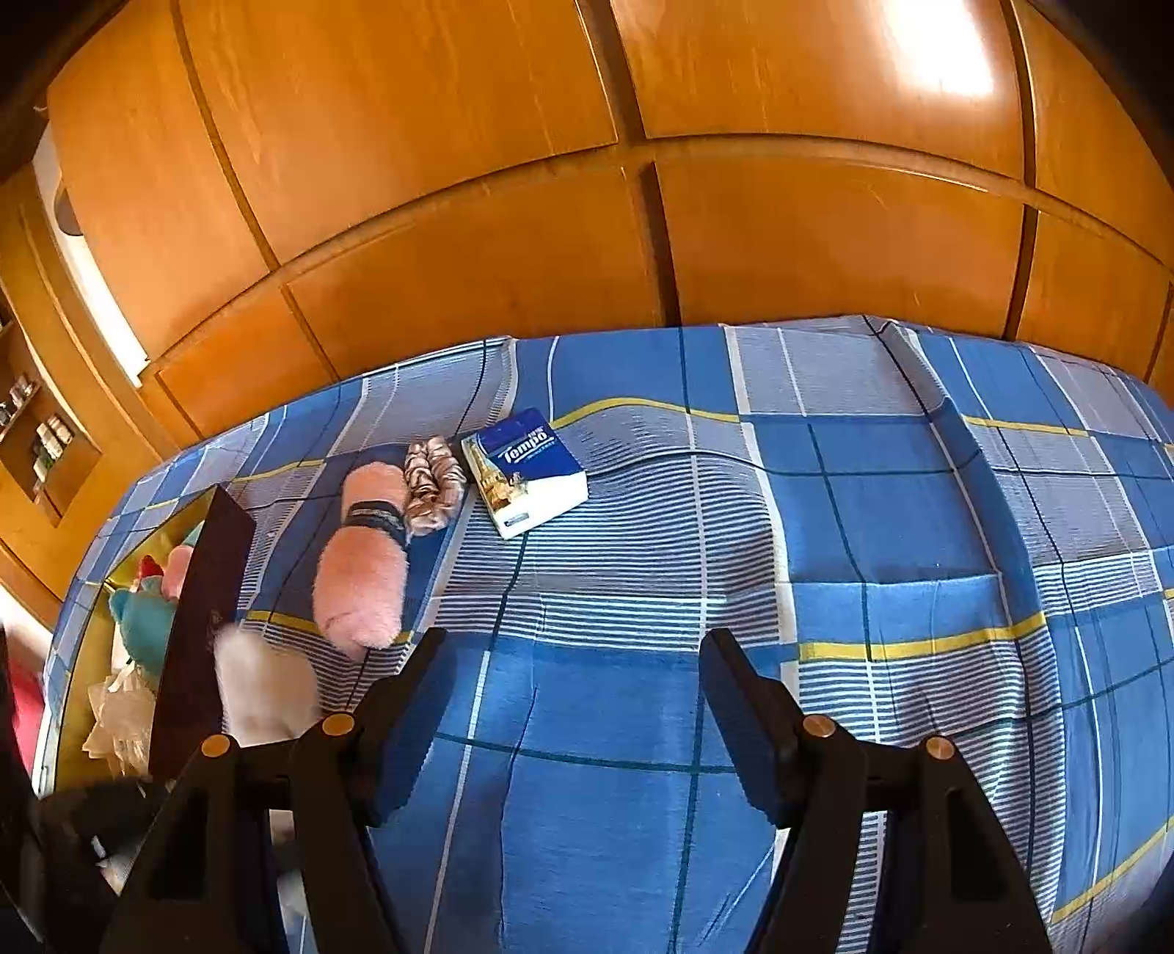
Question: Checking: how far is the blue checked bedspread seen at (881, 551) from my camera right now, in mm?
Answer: 184 millimeters

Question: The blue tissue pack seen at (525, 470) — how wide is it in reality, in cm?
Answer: 5.3 centimeters

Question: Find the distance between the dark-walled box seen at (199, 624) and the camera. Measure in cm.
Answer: 21.4 centimeters

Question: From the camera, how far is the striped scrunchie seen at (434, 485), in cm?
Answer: 25.3 centimeters

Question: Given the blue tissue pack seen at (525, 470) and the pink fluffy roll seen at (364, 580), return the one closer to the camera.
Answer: The pink fluffy roll

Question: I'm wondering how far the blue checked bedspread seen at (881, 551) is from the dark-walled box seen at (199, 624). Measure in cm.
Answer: 40.4 centimeters

